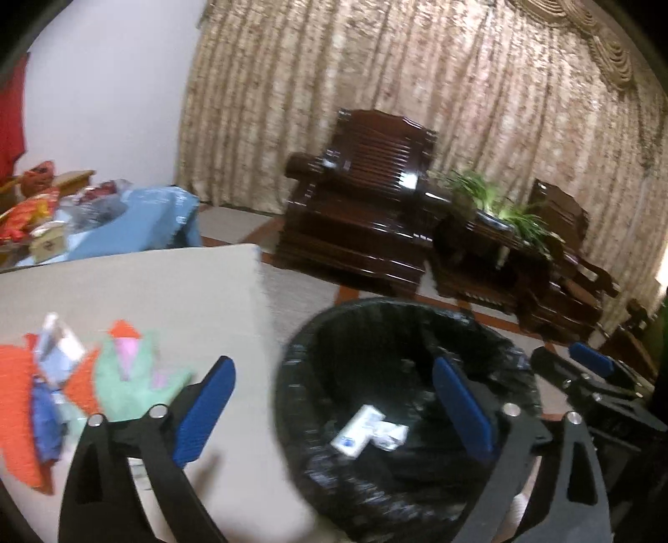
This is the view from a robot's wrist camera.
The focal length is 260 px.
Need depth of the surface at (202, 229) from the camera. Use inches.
The camera is 65.7 in from the surface at (202, 229).
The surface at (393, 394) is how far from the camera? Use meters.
That's 0.390 m.
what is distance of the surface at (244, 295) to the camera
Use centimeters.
I'd say 39.1 cm.
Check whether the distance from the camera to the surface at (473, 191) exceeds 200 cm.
no
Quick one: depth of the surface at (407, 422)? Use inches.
14.2 in from the camera.
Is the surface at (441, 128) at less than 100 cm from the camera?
no
